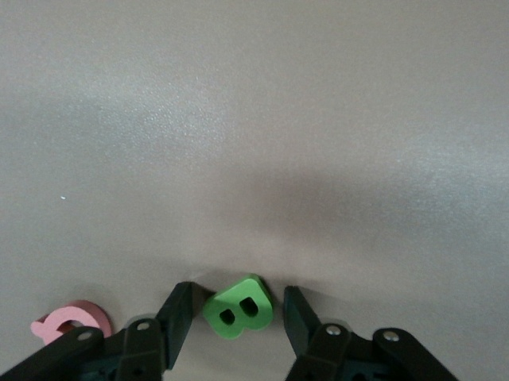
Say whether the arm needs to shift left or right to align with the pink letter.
left

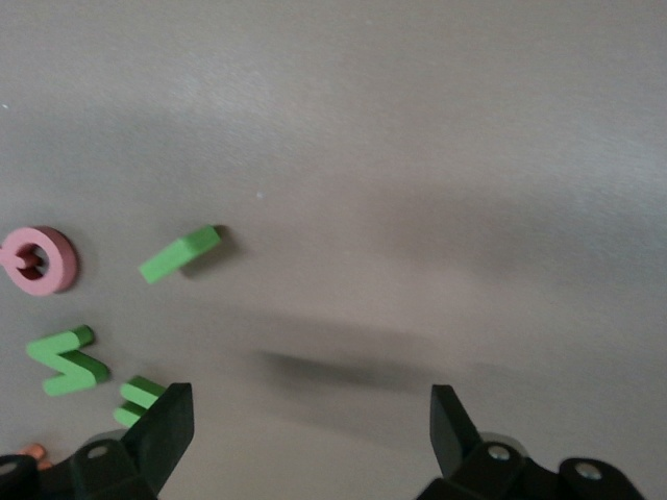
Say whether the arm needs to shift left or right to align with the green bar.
left

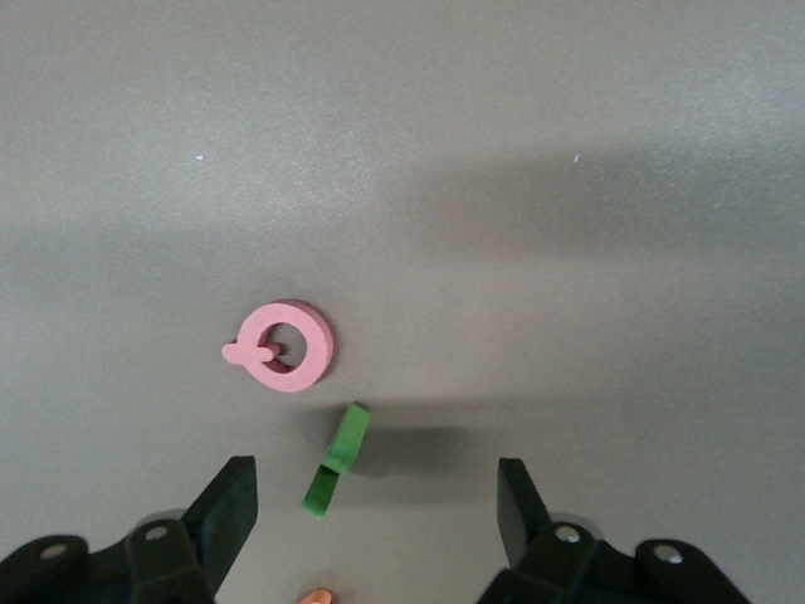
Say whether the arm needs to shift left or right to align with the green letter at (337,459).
left

